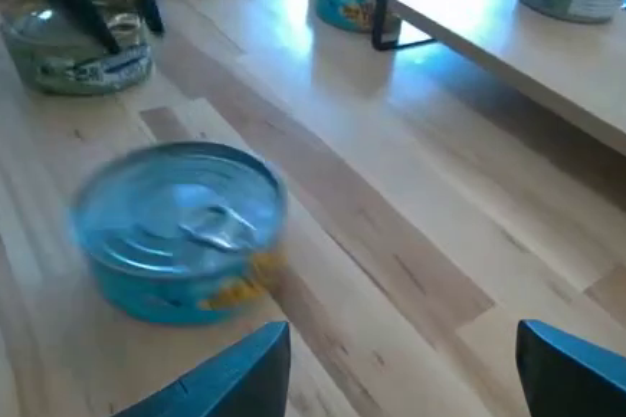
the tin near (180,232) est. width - 7.8 cm
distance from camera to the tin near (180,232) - 18.2 cm
